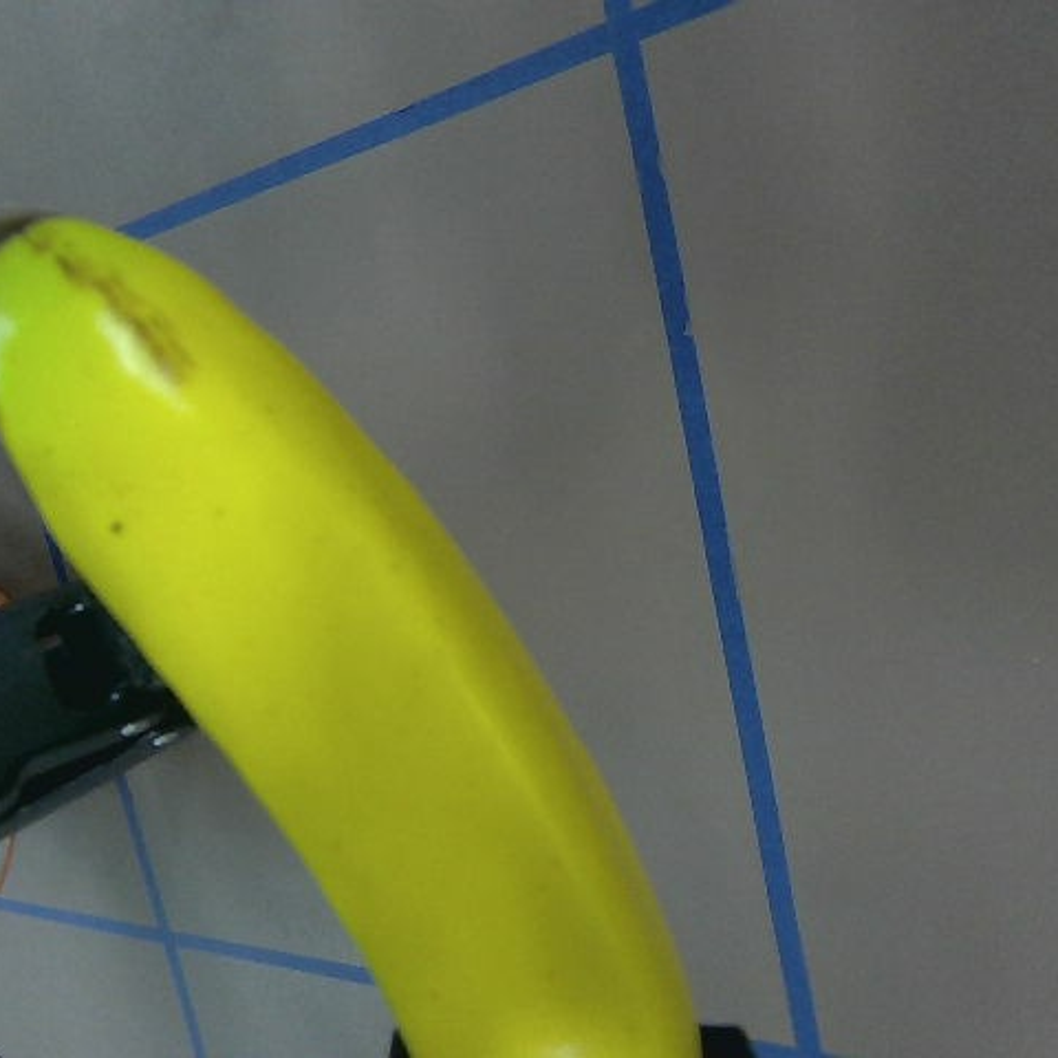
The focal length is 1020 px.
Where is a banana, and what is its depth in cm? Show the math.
Pixel: (256, 545)
Edges: (208, 733), (461, 558)
Span in pixels = √((461 − 208)² + (733 − 558)²) = 308 px
Actual span ≈ 3.5 cm
Depth = focal length × actual span / span in pixels = 1020 × 3.5 / 308 = 11.6 cm
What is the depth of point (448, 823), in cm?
11.1
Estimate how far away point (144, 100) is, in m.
0.471
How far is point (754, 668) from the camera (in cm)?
38.2
